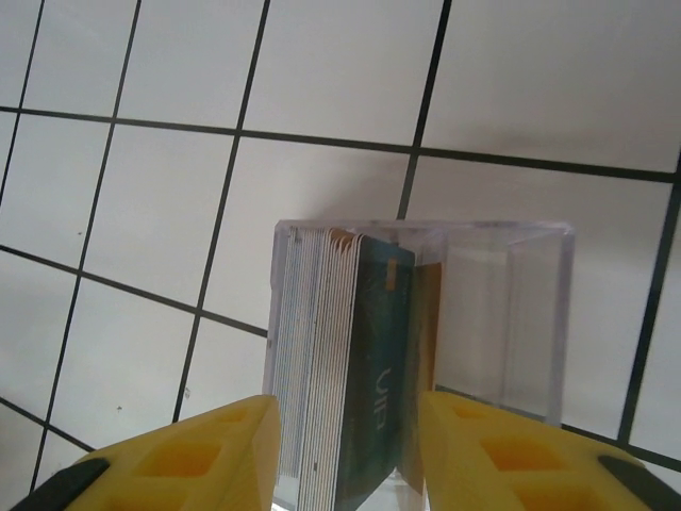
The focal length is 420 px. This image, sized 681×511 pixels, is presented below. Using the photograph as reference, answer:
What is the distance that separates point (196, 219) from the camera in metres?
0.23

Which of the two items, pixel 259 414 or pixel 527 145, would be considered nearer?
pixel 259 414

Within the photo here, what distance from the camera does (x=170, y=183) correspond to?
24.4cm

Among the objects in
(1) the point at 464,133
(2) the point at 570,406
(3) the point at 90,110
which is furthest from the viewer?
(3) the point at 90,110

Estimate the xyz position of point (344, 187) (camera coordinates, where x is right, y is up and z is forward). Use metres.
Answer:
(0.002, 0.035, 0.202)

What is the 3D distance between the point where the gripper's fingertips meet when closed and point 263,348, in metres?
0.13

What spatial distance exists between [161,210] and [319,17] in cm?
13.8

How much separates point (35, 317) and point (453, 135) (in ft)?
0.95

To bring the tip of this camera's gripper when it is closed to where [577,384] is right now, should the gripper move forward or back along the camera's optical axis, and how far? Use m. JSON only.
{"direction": "forward", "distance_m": 0.066}

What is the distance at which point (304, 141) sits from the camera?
212 millimetres

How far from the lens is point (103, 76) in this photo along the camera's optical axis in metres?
0.27

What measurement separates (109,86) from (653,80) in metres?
0.29

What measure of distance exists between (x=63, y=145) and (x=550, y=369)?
320mm

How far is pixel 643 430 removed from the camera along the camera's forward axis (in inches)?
5.89

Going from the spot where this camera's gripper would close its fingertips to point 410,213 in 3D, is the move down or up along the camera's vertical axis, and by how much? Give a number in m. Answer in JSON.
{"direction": "up", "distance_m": 0.055}

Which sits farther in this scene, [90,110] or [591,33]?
[90,110]

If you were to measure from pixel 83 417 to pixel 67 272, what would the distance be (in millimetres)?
93

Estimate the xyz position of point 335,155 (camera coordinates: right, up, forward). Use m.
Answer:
(-0.002, 0.051, 0.205)

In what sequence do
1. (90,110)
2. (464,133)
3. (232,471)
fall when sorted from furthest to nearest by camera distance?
(90,110), (464,133), (232,471)

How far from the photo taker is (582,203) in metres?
0.16

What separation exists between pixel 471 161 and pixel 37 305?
28.9cm

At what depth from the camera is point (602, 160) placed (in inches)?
6.35

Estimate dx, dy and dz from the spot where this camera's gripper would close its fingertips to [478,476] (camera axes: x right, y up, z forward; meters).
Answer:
(0.017, 0.004, -0.035)

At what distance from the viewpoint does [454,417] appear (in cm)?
7.6

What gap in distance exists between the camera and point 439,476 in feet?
0.25

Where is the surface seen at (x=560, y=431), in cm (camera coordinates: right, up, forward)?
(3.7, -2.9, 7.0)

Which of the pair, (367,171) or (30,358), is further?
(30,358)
